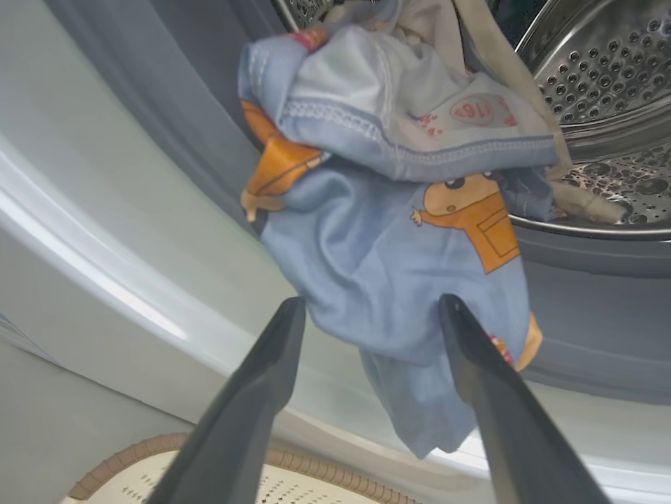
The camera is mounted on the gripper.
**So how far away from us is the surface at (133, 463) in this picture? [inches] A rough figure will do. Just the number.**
9

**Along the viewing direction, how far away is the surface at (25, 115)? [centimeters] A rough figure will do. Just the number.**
10

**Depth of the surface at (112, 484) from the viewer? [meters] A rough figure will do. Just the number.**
0.24

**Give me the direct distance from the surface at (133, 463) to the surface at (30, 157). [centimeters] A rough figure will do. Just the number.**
22

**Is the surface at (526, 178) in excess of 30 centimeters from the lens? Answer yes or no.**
No

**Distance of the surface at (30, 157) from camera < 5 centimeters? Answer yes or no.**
No

